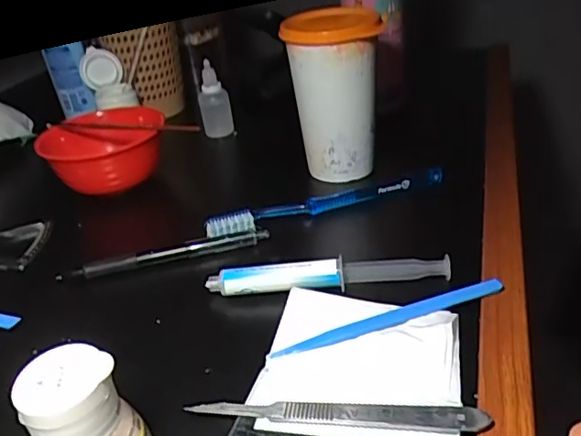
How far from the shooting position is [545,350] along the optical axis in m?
1.389

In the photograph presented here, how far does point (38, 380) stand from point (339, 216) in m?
0.265

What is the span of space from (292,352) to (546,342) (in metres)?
1.251

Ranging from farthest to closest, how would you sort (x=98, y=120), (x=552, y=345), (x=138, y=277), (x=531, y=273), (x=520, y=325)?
(x=552, y=345) > (x=531, y=273) > (x=98, y=120) > (x=138, y=277) > (x=520, y=325)

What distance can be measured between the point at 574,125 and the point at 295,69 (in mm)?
685

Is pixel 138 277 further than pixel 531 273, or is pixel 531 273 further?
pixel 531 273

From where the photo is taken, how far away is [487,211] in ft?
1.301

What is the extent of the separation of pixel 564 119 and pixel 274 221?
2.206 ft

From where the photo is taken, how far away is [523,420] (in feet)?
0.845

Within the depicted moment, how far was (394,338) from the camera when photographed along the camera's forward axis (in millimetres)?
313

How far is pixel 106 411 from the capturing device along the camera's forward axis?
0.763 ft

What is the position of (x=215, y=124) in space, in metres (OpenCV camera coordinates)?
(-0.075, -0.094, 0.577)

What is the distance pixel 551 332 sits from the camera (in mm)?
1361

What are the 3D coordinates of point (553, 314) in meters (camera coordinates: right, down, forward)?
(0.605, 0.222, 1.325)

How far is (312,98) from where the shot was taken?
17.23 inches

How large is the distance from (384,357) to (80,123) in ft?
1.157

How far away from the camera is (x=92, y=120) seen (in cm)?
51.6

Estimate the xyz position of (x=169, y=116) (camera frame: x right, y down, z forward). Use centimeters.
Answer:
(-14.0, -11.7, 66.5)

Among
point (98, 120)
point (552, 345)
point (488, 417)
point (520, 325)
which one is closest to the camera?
point (488, 417)

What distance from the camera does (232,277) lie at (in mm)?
354

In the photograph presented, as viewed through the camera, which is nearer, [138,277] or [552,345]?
[138,277]

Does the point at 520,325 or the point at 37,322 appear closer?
the point at 520,325

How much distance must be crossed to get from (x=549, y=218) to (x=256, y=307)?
978 mm
